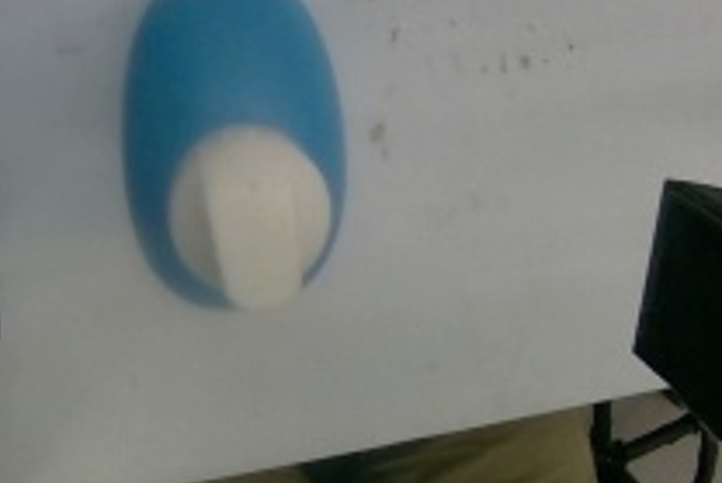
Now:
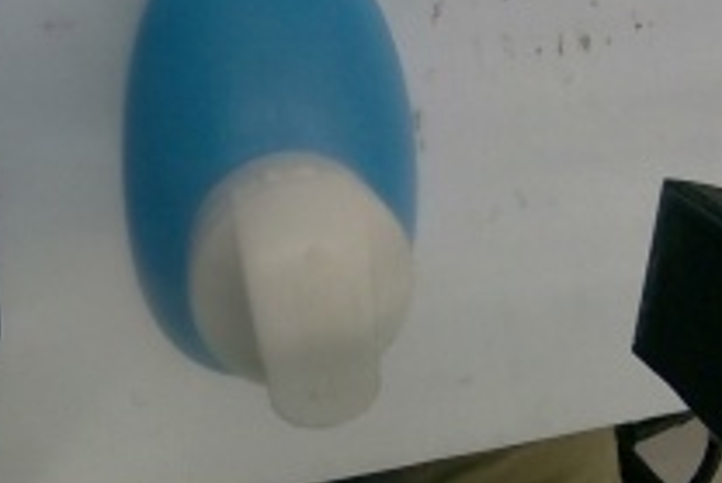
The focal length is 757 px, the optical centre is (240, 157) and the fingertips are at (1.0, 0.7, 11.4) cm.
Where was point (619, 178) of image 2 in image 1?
[561, 181]
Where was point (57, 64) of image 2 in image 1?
[67, 83]
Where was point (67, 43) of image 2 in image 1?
[76, 65]
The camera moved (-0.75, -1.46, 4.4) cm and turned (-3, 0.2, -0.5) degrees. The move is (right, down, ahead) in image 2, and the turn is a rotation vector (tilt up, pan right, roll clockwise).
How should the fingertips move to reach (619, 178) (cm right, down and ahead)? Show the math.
In image 1: (561, 181)
Lens distortion: small
With the camera's turn undone = (561, 181) rotated by (3, -0.2, 0.5) degrees = (558, 144)
Shift in x = 558 - 619 = -61 px
Pixels from centre = 558 - 240 = 318 px
Depth = (focal length * move right - pixels from centre * move ahead) / shift = (757 * (-0.75) - 318 * 4.4) / (-61) = (-567.75 - 1399.2) / (-61) = -1966.95 / (-61) = 32.2 cm
Right of the camera = (x - centre x) * depth / focal length = (619 - 240) * 32.2 / 757 = 16.1 cm
Down from the camera = (y - centre y) * depth / focal length = (178 - 157) * 32.2 / 757 = 0.9 cm
From the fingertips = (right, down, depth) - fingertips = (16.1, 0.9, 32.2) - (1.0, 0.7, 11.4) = (15.1, 0.2, 20.8) cm
Between the fingers? no
